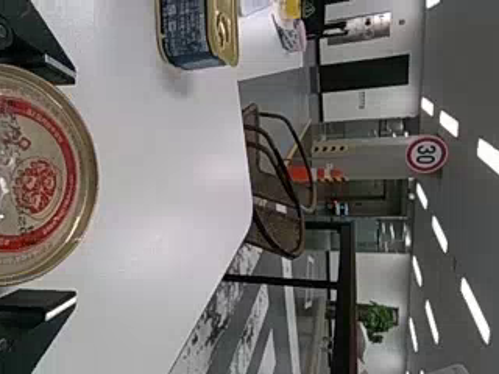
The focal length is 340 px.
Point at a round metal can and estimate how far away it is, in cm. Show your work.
Pixel: (53, 183)
Edges: (21, 69), (21, 281)
Size in the image = 281 - 69 = 212 px
Actual size ~ 7.7 cm
Distance from the camera = focal length * actual size / size in the image = 340 * 7.7 / 212 = 12.3 cm
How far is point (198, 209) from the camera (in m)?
0.327
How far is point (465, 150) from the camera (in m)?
5.015
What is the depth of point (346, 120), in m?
8.391
